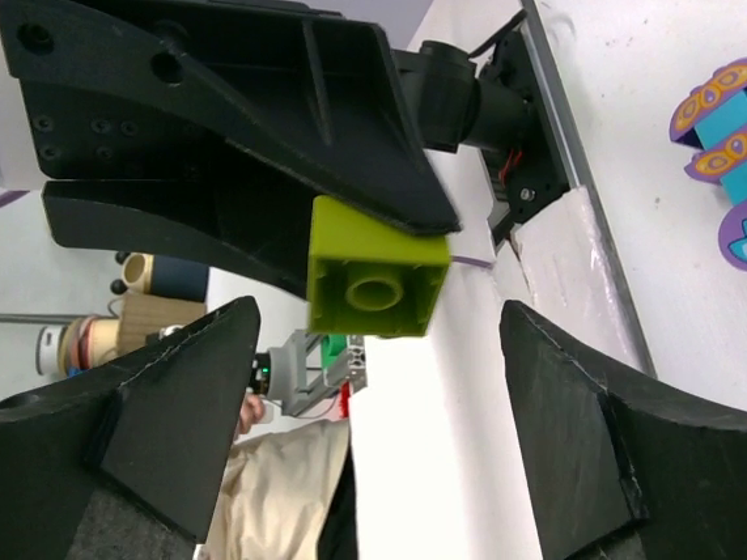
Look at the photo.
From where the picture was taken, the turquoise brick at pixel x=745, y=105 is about 11 inches away.
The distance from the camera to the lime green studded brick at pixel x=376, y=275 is 5 inches.
